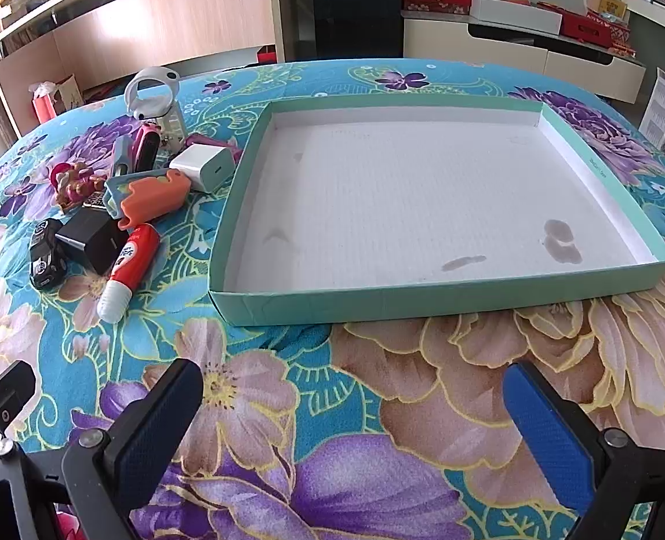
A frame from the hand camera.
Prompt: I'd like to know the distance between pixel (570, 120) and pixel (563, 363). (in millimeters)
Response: That's roughly 334 mm.

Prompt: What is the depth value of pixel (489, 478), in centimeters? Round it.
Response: The camera is 13 cm from pixel (489, 478).

